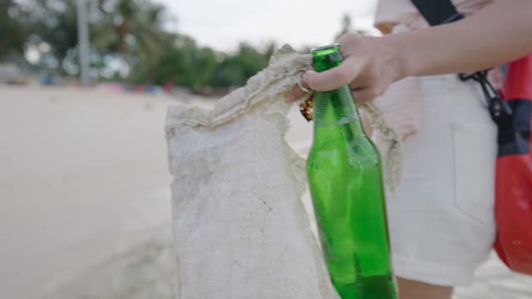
Need to know how long the shorts pocket at (475, 169) is before moving on. Use mm. Roughly is fine.
135 mm
i need the depth for the white shorts at (445, 188)
Use mm. Roughly is fine.
894 mm
